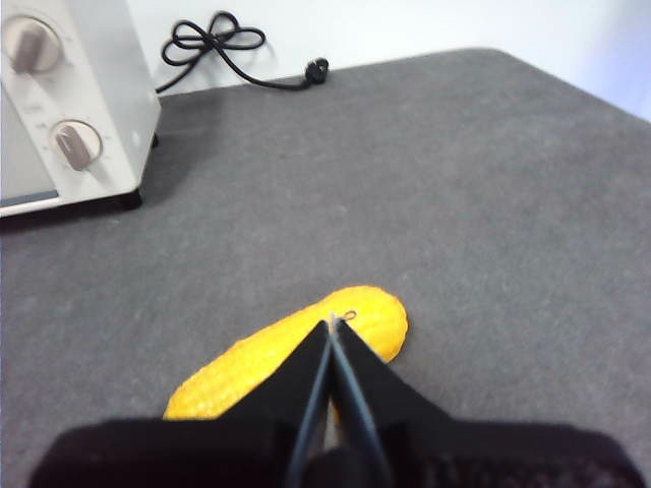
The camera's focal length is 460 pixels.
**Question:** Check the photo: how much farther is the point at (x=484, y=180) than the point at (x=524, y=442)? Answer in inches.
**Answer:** roughly 14.3 inches

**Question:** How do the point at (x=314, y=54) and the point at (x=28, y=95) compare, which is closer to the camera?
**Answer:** the point at (x=28, y=95)

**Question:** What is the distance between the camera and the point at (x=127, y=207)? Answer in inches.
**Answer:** roughly 16.8 inches

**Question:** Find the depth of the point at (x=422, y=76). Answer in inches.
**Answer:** roughly 26.5 inches

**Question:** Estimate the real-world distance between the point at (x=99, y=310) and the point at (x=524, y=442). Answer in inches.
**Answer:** roughly 12.8 inches

